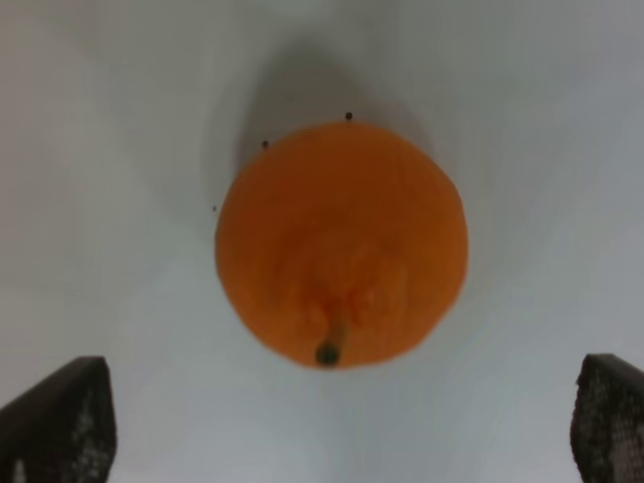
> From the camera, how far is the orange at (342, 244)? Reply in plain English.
The estimated depth of the orange at (342, 244) from the camera is 6.5 inches.
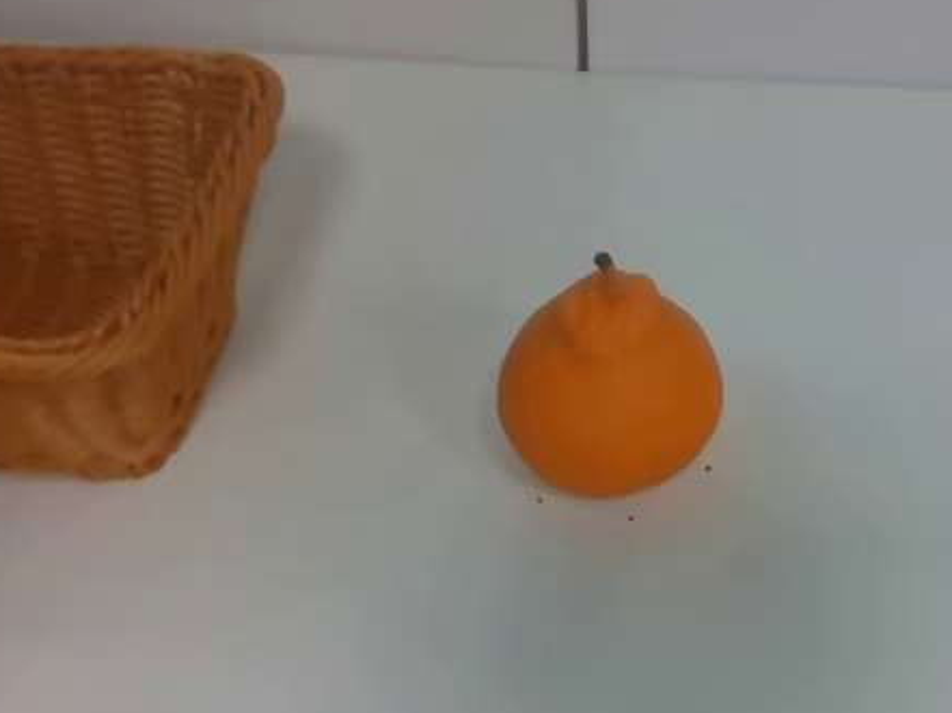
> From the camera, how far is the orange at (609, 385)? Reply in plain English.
The estimated depth of the orange at (609, 385) from the camera is 17.9 inches.
